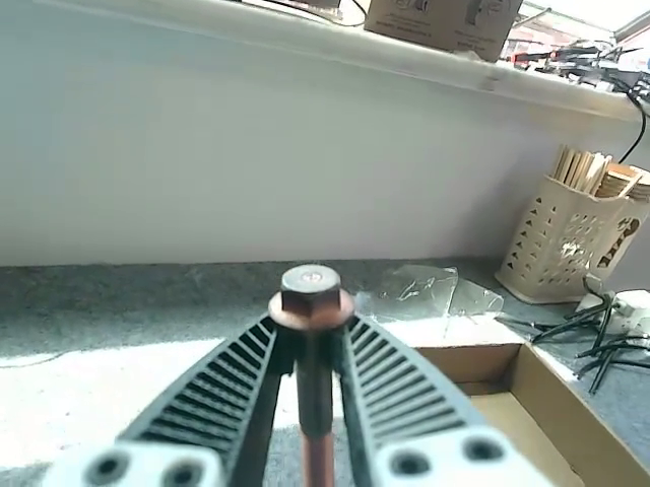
Has the bolt near (310, 295) got more than 5.1 centimetres of space between it and the camera?

yes

What's the distance from my viewpoint to point (313, 46)? In centimeters, please.

It's roughly 40.6 centimetres from the lens.

Distance of point (62, 150) relative to point (265, 211)? In centimeters, please.

Straight line: 20.0 centimetres.

What depth does the camera see point (350, 178) at? In centimeters, please.

I'd estimate 52.6 centimetres.

